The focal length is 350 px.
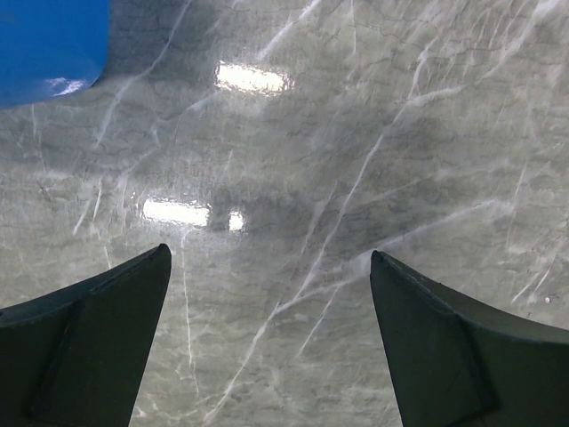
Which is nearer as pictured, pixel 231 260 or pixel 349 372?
pixel 231 260

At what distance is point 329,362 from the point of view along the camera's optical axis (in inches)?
9.21

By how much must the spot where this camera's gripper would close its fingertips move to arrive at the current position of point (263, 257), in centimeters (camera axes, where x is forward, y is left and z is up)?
(6.4, 0.6, -0.8)

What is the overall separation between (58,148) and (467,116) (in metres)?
0.229

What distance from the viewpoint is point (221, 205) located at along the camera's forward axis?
0.668 ft

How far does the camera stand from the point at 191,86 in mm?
185

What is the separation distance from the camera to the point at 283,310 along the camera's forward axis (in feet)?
0.733

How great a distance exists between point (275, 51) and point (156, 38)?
0.202 feet

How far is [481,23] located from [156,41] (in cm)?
16.7

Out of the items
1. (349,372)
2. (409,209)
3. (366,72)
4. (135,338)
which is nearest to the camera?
(135,338)

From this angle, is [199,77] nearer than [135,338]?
No

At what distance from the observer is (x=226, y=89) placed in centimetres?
18.6

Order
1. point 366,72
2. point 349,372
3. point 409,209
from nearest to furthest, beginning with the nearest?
point 366,72 < point 409,209 < point 349,372

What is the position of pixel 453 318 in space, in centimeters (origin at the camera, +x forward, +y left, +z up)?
(7.9, -3.9, -2.3)

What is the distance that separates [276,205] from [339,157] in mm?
45

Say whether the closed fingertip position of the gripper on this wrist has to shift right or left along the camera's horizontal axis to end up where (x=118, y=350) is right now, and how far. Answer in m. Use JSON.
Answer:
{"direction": "left", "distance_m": 0.044}

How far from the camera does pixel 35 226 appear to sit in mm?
209

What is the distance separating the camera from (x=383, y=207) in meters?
0.203

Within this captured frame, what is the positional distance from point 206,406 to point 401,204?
0.194 meters

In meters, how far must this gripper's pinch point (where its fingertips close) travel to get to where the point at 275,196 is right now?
0.060

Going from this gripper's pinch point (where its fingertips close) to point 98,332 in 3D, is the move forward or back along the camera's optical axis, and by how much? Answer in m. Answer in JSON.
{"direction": "back", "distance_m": 0.056}

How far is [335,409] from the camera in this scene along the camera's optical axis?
0.245 meters

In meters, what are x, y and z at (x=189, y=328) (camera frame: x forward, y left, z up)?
(0.228, 0.061, -0.074)

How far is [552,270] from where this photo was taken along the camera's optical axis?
0.214 meters

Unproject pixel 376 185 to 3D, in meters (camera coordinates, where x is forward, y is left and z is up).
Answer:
(0.200, -0.053, 0.017)

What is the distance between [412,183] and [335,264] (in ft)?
0.215

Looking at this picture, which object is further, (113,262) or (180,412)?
(180,412)
